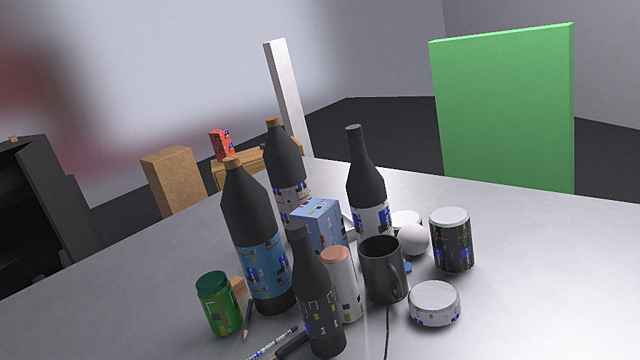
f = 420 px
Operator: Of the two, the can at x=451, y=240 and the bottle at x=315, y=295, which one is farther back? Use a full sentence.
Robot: Between the can at x=451, y=240 and the bottle at x=315, y=295, the greater distance from the camera belongs to the can.
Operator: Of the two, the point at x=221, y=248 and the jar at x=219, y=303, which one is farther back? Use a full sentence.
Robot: Between the point at x=221, y=248 and the jar at x=219, y=303, the greater distance from the camera belongs to the point at x=221, y=248.
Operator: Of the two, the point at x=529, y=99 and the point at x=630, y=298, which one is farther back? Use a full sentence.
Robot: Between the point at x=529, y=99 and the point at x=630, y=298, the greater distance from the camera belongs to the point at x=529, y=99.
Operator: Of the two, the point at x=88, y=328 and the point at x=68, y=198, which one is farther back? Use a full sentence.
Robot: Between the point at x=88, y=328 and the point at x=68, y=198, the greater distance from the camera belongs to the point at x=68, y=198.
